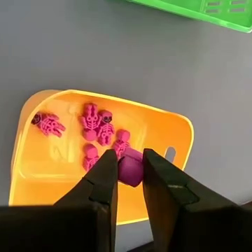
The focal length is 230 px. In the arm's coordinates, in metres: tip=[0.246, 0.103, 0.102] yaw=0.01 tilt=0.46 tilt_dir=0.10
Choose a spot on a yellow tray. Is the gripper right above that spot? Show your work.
Yellow tray: at (35, 175)
Spot straight below the gripper: (66, 112)
Offset right in the image ~ -0.031 m
Offset up in the image ~ -0.055 m
Image right, in the arm's axes = (cos(yaw), sin(yaw)) = (cos(0.01), sin(0.01)) = (1.000, 0.010)
Image up, in the arm's axes = (-sin(yaw), cos(yaw)) = (-0.010, 1.000)
Move = offset right * image right + offset up * image up = -0.031 * (1.000, 0.010) + (-0.055) * (-0.010, 1.000) = (-0.030, -0.055) m
Goal = tip + move = (0.246, 0.103) + (-0.030, -0.055) = (0.216, 0.048) m
Length of the move = sqrt((-0.030)**2 + (-0.055)**2) = 0.063 m
Lined up (within 0.02 m)? 0.063 >= 0.02, so no
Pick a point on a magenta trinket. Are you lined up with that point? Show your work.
Magenta trinket: at (129, 169)
Spot straight below the gripper: (66, 112)
Offset right in the image ~ -0.007 m, after correcting for the viewing angle (in raw pixels, the point is right of the landing spot)
Offset up in the image ~ 0.004 m
Image right, in the arm's axes = (cos(yaw), sin(yaw)) = (cos(0.01), sin(0.01)) = (1.000, 0.010)
Image up, in the arm's axes = (-sin(yaw), cos(yaw)) = (-0.010, 1.000)
Move = offset right * image right + offset up * image up = -0.007 * (1.000, 0.010) + 0.004 * (-0.010, 1.000) = (-0.007, 0.004) m
Goal = tip + move = (0.246, 0.103) + (-0.007, 0.004) = (0.239, 0.107) m
Length of the move = sqrt((-0.007)**2 + 0.004**2) = 0.008 m
Lined up (within 0.02 m)? 0.008 < 0.02, so yes
